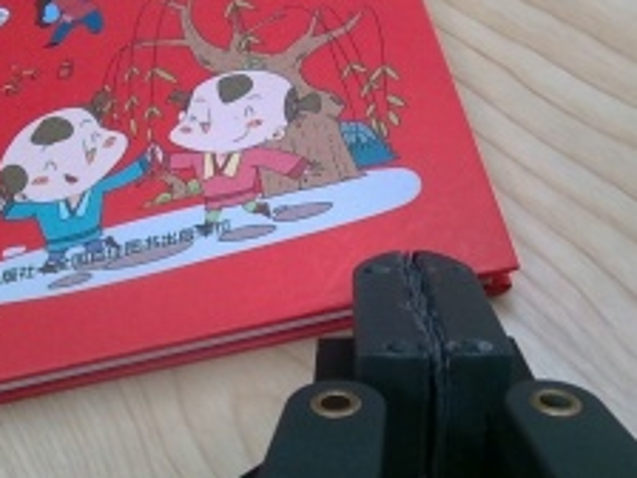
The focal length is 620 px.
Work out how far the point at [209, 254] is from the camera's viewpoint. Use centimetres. 10.2 cm
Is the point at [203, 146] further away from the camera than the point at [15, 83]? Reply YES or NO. NO
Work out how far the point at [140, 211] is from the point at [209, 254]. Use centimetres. 1.7 cm
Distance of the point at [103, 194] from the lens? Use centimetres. 11.5 cm
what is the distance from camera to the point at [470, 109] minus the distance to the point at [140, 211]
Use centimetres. 2.7 cm
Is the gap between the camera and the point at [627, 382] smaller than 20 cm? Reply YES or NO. YES
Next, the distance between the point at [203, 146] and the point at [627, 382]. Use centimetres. 8.6 cm
